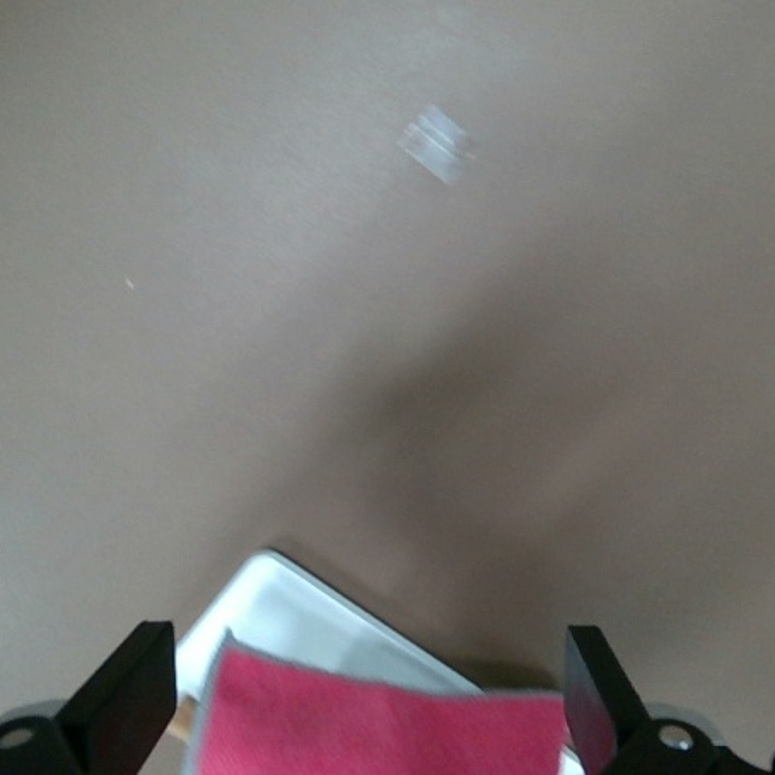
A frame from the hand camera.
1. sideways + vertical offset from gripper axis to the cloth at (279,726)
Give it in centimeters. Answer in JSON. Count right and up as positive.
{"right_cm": -4.8, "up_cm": -9.3}
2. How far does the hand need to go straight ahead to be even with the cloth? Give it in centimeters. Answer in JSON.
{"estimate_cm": 11.0}
